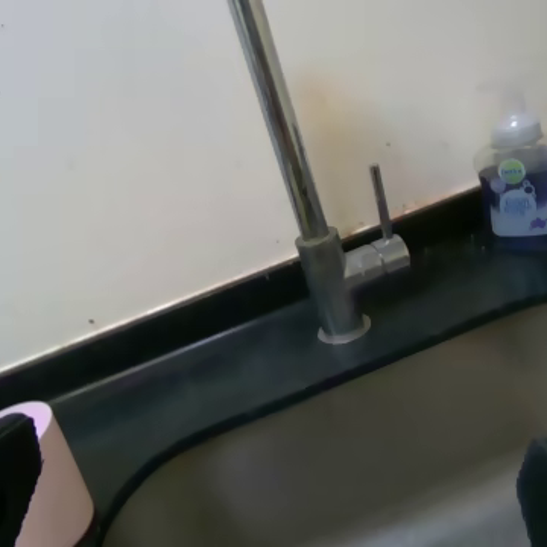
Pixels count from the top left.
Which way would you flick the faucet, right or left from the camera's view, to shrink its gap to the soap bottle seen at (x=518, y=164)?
right
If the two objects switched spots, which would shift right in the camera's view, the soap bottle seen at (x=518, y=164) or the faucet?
the faucet
